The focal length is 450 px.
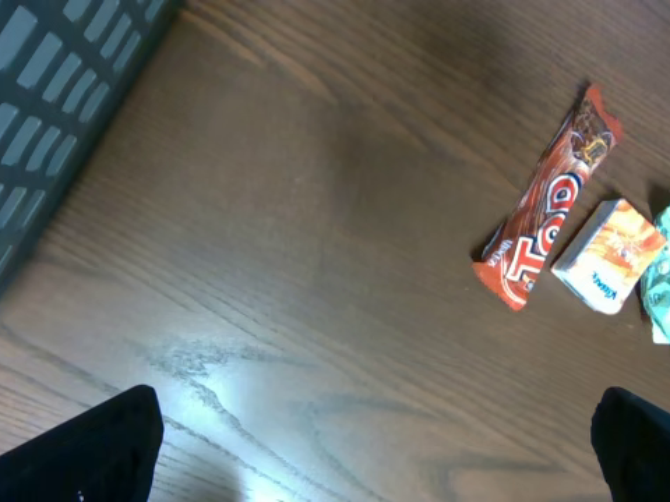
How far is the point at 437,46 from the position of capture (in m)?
0.342

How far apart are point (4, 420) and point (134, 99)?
23.5 cm

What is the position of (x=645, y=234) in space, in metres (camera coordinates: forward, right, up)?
(0.320, 0.234, 0.012)

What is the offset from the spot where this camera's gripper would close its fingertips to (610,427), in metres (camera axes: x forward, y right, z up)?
(-0.010, 0.047, -0.001)

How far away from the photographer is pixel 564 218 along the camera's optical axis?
1.034 feet

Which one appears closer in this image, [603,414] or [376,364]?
[603,414]

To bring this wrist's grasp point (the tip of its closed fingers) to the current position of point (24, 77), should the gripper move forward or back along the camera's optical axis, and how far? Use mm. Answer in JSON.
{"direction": "forward", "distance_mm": 110}

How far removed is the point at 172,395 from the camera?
0.330 meters

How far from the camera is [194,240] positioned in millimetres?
331

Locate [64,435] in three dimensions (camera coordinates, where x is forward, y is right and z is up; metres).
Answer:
(0.074, -0.042, -0.029)

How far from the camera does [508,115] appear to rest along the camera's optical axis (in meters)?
0.345

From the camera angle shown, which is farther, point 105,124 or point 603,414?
point 105,124

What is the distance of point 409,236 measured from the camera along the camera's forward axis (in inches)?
13.38

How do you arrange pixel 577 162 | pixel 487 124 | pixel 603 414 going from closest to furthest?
pixel 603 414 < pixel 577 162 < pixel 487 124

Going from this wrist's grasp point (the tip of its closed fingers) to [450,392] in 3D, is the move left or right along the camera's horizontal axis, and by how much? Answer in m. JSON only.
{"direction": "right", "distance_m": 0.081}

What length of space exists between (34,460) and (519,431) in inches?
13.87

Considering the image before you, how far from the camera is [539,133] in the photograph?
346mm

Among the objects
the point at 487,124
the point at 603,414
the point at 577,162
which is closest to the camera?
the point at 603,414

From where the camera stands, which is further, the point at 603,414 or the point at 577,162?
the point at 577,162

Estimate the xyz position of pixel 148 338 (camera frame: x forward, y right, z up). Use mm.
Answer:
(329, -129, -61)

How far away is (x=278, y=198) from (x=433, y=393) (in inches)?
7.37

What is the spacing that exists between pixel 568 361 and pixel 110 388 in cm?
34.2

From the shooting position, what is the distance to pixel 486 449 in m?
0.341

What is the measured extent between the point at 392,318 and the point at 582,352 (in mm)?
158

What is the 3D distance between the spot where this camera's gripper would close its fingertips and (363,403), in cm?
25.5

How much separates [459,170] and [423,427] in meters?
0.198

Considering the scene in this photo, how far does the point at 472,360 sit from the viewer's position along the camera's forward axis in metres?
0.342
